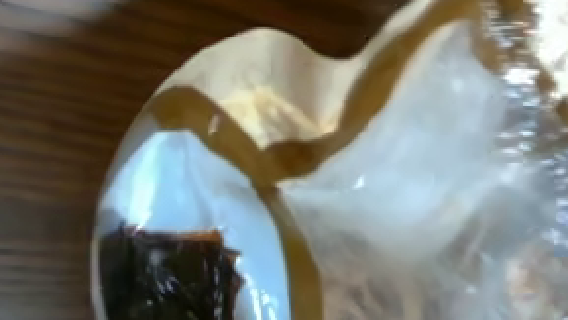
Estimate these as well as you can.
Q1. The bag at (x=460, y=160) is how far from the camera? No need to be exact.
A1. ~0.11 m

Q2. How far apart are the bag at (x=460, y=160) and pixel (x=346, y=264) in real space, point to point? No need to be exact.
A2. ~0.03 m

Q3. Order pixel (x=346, y=264) and pixel (x=36, y=106) by distance to the camera: which is closest?
A3. Pixel (x=346, y=264)

Q4. What's nearer the camera in this picture, pixel (x=152, y=211) or pixel (x=561, y=67)?
A4. Pixel (x=152, y=211)

Q5. what depth is pixel (x=439, y=69) at
No need to be exact.
A5. ~0.11 m

